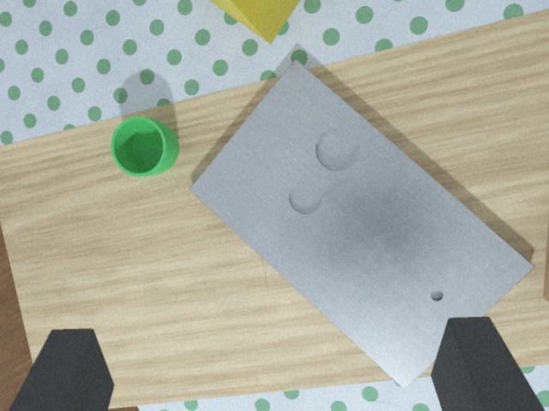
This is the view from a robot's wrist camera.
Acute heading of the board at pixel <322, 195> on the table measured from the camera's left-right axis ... 41 deg
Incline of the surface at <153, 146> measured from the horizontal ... 0 deg
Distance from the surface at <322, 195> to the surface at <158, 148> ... 5 inches
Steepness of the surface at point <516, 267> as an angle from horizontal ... 0 deg
